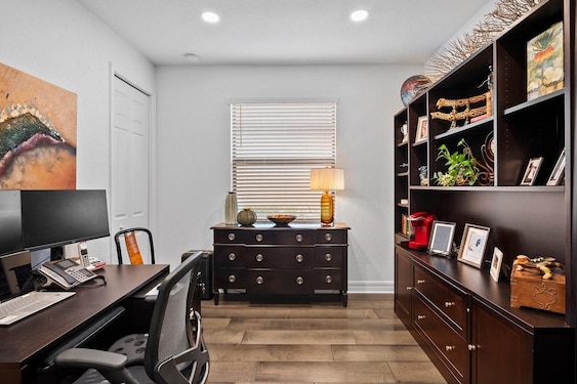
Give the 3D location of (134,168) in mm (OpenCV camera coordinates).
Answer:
(-1662, -258, 3616)

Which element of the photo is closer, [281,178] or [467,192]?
[467,192]

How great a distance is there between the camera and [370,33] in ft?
10.1

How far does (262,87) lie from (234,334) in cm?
269

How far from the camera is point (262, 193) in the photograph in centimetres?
400

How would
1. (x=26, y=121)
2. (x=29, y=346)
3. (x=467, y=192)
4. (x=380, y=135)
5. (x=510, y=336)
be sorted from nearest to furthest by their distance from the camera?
1. (x=29, y=346)
2. (x=510, y=336)
3. (x=26, y=121)
4. (x=467, y=192)
5. (x=380, y=135)

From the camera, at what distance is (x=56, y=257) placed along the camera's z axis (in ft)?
7.10

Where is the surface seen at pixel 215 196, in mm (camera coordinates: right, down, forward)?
(-879, 47, 4035)

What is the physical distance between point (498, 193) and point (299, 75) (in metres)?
2.53

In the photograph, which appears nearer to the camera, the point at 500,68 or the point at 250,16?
the point at 500,68

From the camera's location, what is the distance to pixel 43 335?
129cm

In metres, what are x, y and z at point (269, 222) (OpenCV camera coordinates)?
(-0.23, 0.36, 3.97)

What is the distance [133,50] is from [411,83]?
284 cm

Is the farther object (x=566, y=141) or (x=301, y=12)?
(x=301, y=12)

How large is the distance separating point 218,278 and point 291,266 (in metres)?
0.78

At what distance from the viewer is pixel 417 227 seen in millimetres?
2906

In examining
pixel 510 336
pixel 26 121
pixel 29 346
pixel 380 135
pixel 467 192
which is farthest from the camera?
pixel 380 135

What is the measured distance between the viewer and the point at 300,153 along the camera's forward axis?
396 cm

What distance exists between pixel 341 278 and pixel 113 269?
2.16 metres

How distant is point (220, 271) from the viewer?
3537 mm

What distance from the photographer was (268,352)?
2593mm

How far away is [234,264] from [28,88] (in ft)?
7.48

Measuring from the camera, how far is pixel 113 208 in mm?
3127
